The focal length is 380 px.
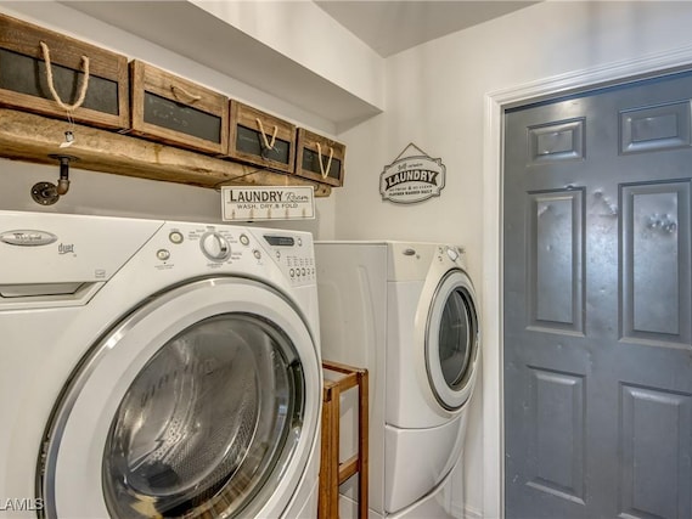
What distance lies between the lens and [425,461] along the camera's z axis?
1.43 m

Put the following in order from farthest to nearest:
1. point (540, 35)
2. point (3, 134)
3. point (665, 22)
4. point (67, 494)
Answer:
point (540, 35)
point (665, 22)
point (3, 134)
point (67, 494)

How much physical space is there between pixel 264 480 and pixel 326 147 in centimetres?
140

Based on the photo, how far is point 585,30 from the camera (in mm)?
1567

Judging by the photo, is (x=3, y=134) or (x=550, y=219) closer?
(x=3, y=134)

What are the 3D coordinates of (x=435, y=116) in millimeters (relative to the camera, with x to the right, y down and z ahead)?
(464, -739, 1964)

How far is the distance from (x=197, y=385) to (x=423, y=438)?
0.88 m

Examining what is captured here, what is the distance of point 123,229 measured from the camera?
680 mm

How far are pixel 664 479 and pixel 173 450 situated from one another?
173 centimetres

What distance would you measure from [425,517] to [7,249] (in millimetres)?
1595

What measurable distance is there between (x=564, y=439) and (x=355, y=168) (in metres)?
1.69

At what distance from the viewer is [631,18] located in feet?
4.83

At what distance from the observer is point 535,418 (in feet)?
5.61

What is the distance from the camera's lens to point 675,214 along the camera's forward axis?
55.7 inches

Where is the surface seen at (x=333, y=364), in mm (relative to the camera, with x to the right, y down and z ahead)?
(-45, 395, 1445)

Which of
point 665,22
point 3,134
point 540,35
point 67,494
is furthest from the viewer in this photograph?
point 540,35

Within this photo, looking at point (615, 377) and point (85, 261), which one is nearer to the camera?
point (85, 261)

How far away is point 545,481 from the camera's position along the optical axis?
66.1 inches

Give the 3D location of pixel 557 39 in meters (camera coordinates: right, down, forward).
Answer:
(0.91, -0.94, 1.63)

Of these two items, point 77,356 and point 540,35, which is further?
point 540,35

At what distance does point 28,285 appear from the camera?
0.58 m

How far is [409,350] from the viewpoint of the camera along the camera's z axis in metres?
1.33

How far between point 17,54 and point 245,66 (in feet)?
2.84
